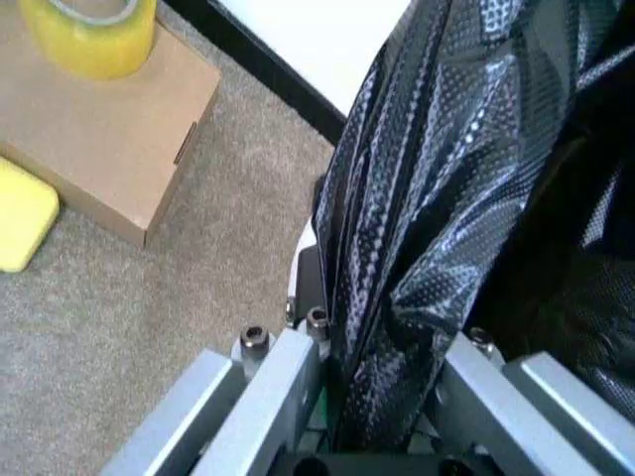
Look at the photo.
What is the distance between point (157, 31) and the flat brown cardboard box at pixel (108, 149), measured point to point? Reply in plain English.
distance from point (157, 31) to the flat brown cardboard box at pixel (108, 149) is roughly 5.1 inches
From this vantage point, how far off is point (274, 379)? Reply in plain English.
Seen from the camera, point (274, 379) lies at a depth of 2.9 inches.
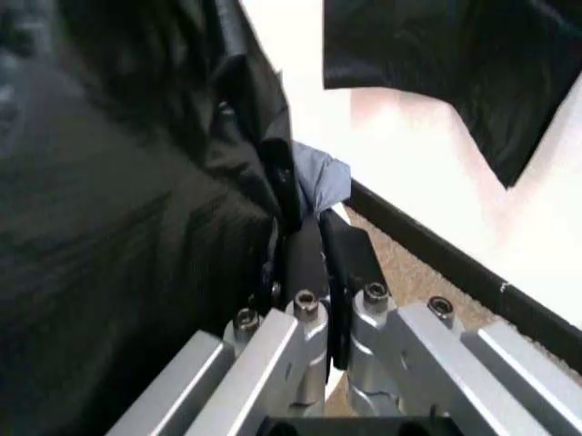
What is the distance between point (480, 76) and point (571, 219), measured point to point? Reply in plain English.
distance from point (480, 76) to point (571, 219) is roughly 6.6 inches
From this vantage point, how far off is point (571, 219)? Reply in plain English.
Seen from the camera, point (571, 219) lies at a depth of 13.4 inches.
